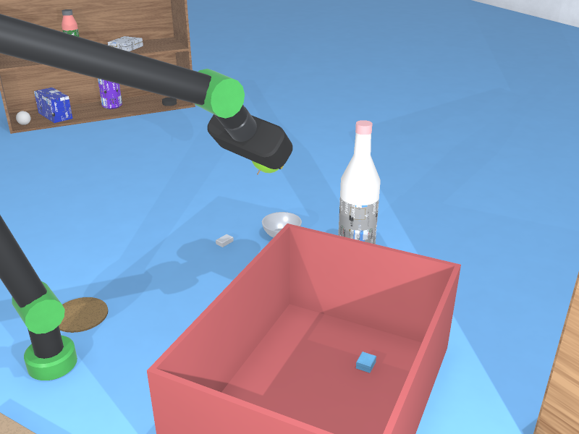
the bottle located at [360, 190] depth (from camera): 1.15 m.
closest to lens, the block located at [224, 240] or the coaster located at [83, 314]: The coaster.
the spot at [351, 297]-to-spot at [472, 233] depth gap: 0.30 m.
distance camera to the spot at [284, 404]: 0.92 m.
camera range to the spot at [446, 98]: 2.19 m.
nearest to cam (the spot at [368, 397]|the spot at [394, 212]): The spot at [368, 397].
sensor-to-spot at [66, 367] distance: 0.98 m.
